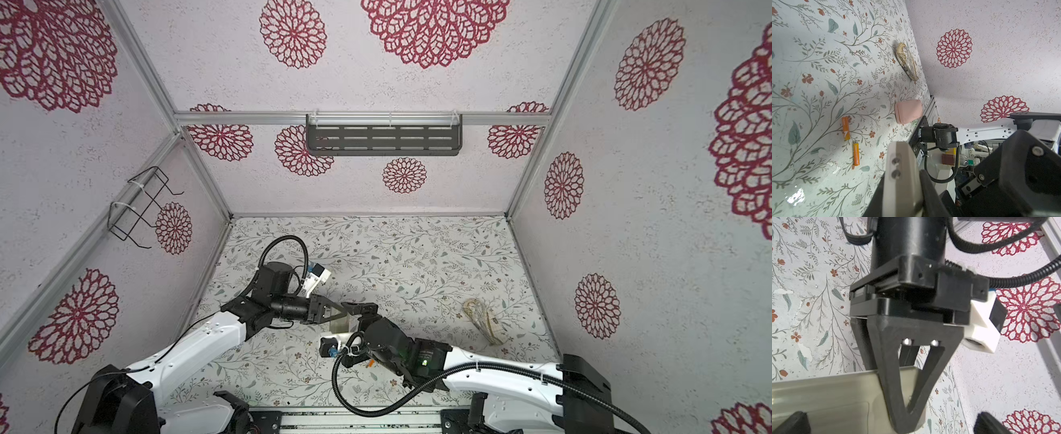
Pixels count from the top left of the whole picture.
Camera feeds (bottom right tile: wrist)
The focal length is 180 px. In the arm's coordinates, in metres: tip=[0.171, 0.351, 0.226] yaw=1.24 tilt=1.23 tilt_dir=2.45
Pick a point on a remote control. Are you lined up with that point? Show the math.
Remote control: pixel (816, 414)
Where the gripper would land, going straight down: (854, 427)
Offset right in the image ≈ -0.026 m
Offset up in the image ≈ 0.005 m
Image right, in the arm's axes = (cos(yaw), sin(yaw)) = (cos(1.24), sin(1.24)) = (0.325, 0.946)
Image up, in the arm's axes = (-sin(yaw), cos(yaw)) = (-0.946, 0.325)
Move = offset right · image right + offset up · image up = -0.026 · (0.325, 0.946) + 0.005 · (-0.946, 0.325) = (-0.013, -0.023) m
New position = tip + move = (0.171, 0.351) + (-0.013, -0.023) = (0.158, 0.328) m
Distance to move = √((-0.013)² + (-0.023)²) = 0.026 m
Lined up (within 0.02 m)? 0.026 ≥ 0.02, so no
